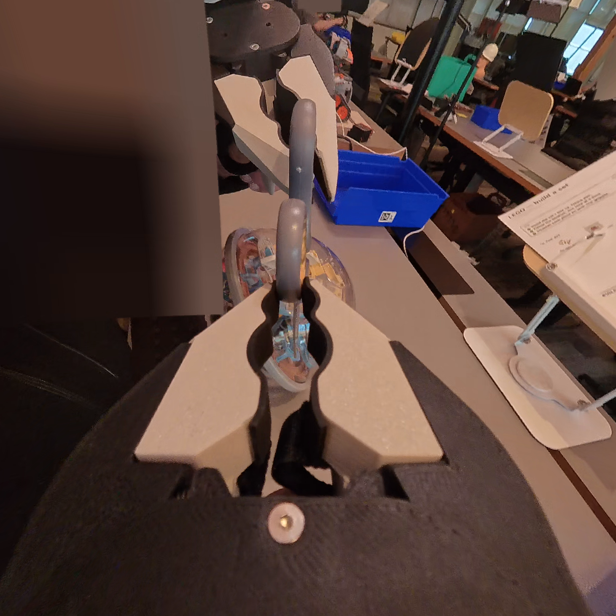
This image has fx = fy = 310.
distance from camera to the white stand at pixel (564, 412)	20.8 inches
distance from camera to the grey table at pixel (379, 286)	25.4 inches
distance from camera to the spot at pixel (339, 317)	4.2 inches
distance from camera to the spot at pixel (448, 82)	112.9 inches
